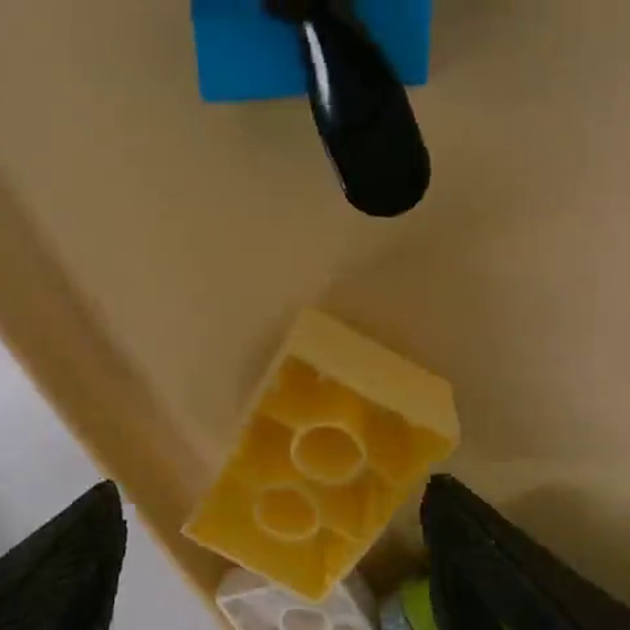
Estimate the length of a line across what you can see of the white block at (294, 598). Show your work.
True size ≈ 3.7 cm
Endpoints: (217, 598), (372, 598)
Size in pixels = 372 - 217 = 155 px
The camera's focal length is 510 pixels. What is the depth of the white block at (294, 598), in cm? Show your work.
Depth = focal length * true size / size in pixels = 510 * 3.7 / 155 = 12.2 cm
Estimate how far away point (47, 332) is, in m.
0.116
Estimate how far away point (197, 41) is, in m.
0.073
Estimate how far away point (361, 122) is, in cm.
6.7
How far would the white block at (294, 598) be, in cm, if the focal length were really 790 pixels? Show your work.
Depth = focal length * true size / size in pixels = 790 * 3.7 / 155 = 18.9 cm
